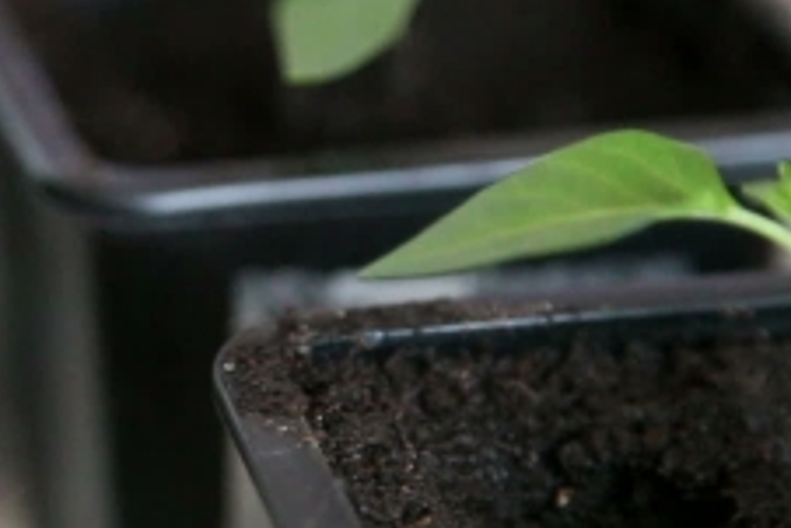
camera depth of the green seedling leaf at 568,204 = 26.2 centimeters.
